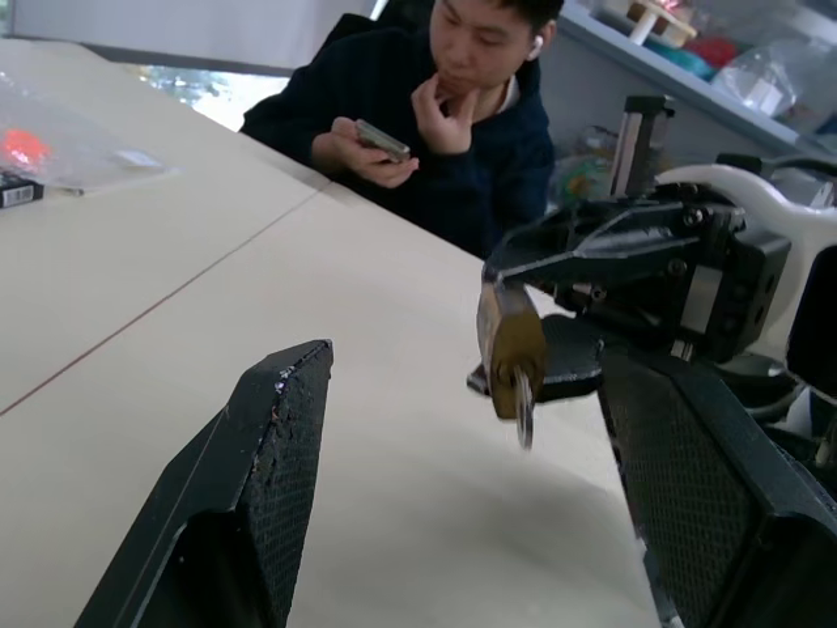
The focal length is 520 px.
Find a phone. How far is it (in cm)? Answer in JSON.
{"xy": [373, 138], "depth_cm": 67.0}
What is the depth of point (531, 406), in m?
0.104
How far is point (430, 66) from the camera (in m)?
0.762
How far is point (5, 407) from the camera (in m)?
0.230
